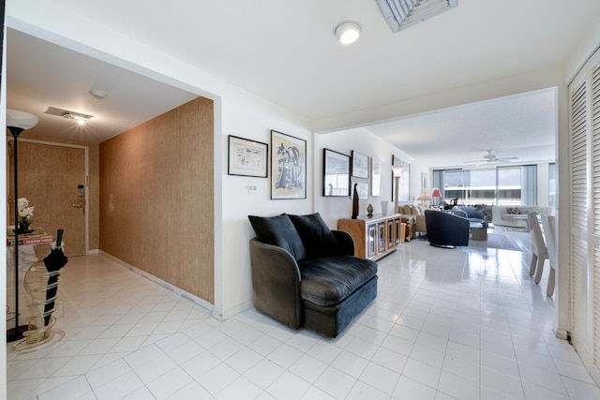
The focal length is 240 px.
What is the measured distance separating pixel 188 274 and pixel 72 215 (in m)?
3.51

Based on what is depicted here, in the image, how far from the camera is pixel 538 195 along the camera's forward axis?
27.7 ft

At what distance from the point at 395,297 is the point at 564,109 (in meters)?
2.26

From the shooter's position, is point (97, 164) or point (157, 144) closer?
point (157, 144)

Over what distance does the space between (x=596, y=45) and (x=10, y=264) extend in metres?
5.36

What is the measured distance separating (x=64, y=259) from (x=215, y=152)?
1550mm

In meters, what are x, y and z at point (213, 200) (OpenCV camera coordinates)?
(-0.87, 0.01, 2.39)

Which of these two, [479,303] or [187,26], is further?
[479,303]

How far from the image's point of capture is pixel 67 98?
103 inches

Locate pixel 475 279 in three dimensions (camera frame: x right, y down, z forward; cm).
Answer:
(240, 109, 325)

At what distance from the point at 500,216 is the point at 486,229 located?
333 centimetres

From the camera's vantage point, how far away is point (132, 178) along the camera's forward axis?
3.63m

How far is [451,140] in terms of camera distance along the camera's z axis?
221 inches

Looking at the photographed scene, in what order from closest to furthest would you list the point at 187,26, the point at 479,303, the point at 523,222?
1. the point at 187,26
2. the point at 479,303
3. the point at 523,222

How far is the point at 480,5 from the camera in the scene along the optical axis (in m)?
1.34

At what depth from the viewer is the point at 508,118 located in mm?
3998

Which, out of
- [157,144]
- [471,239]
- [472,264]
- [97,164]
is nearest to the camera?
[157,144]

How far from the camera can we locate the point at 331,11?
55.1 inches

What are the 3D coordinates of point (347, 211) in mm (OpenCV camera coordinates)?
(841, 200, 4230)

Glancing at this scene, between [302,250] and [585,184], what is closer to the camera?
[585,184]

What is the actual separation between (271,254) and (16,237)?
1.97 metres

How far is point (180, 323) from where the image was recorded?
2.22 m

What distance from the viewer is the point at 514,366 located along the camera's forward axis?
161cm
